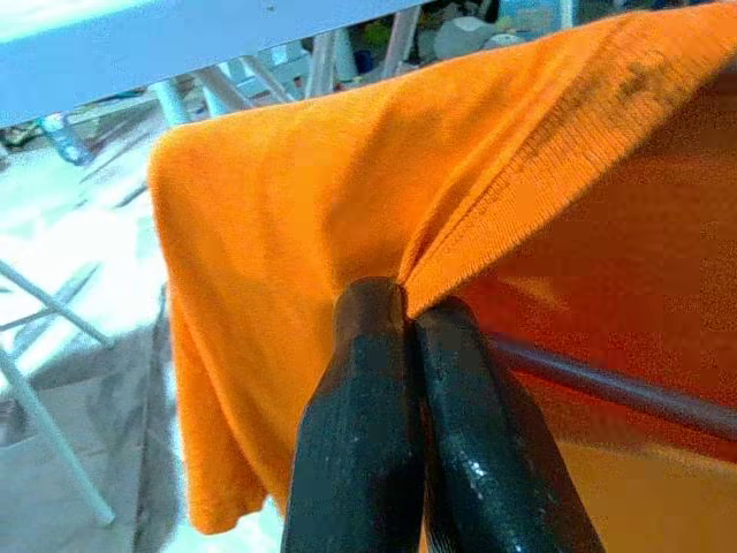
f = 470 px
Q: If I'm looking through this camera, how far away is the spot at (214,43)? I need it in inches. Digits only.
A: 10.7
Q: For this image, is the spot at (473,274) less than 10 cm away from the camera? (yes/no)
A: Yes.
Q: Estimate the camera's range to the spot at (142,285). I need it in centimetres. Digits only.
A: 121.6
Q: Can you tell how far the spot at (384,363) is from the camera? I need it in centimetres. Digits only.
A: 6.6
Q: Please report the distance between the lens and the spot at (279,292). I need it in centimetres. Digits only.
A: 10.3
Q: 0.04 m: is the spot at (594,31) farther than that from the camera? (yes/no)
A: Yes.
